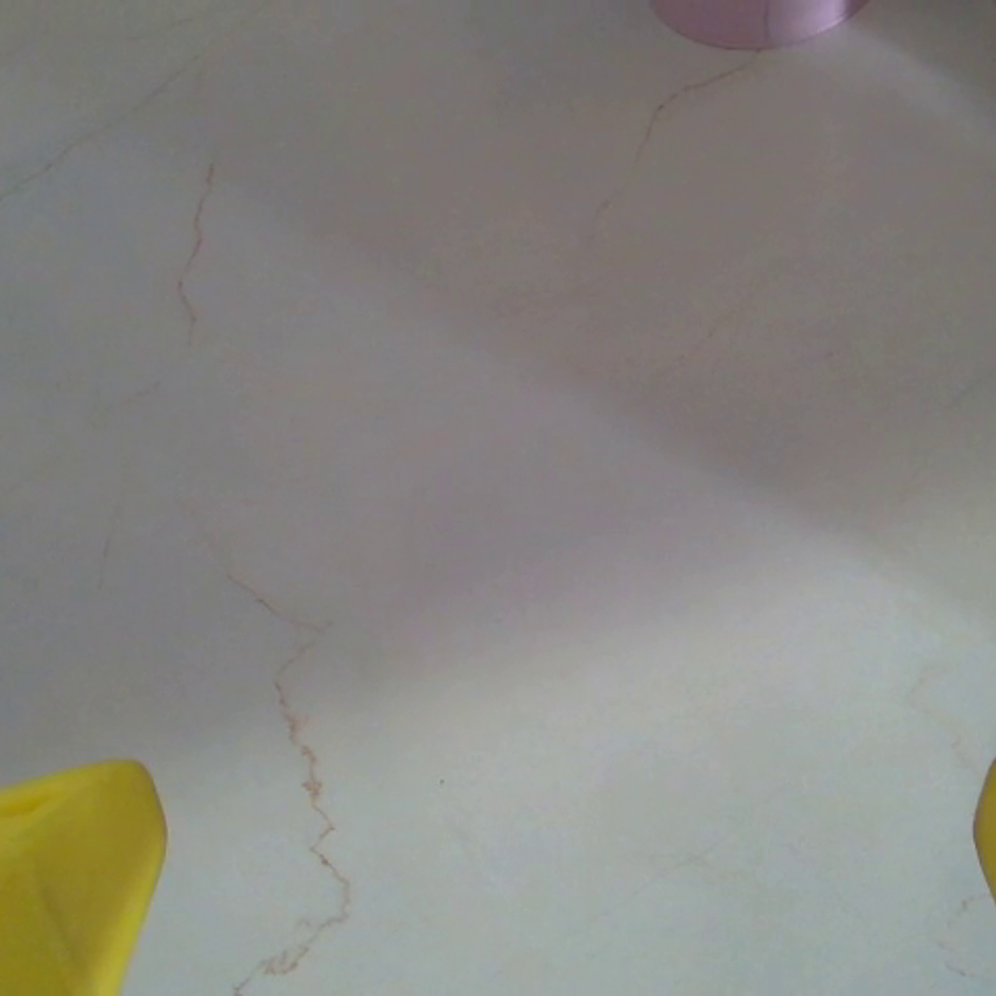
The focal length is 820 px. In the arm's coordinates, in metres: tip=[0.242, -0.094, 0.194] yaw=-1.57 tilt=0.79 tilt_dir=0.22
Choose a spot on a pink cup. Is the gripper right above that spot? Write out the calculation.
Pink cup: at (775, 30)
Going straight down, the gripper lands at: (685, 775)
Error right in the image ≈ 0.051 m
Error up in the image ≈ 0.277 m
Image right, in the arm's axes = (cos(yaw), sin(yaw)) = (cos(-1.57), sin(-1.57)) = (0.001, -1.000)
Image up, in the arm's axes = (-sin(yaw), cos(yaw)) = (1.000, 0.001)
Move = error right * image right + error up * image up = 0.051 * (0.001, -1.000) + 0.277 * (1.000, 0.001) = (0.277, -0.051) m
New position = tip + move = (0.242, -0.094) + (0.277, -0.051) = (0.519, -0.145) m
Distance to move = sqrt(0.277^2 + (-0.051)^2) = 0.282 m
Lined up (within 0.02 m)? 0.282 >= 0.02, so no
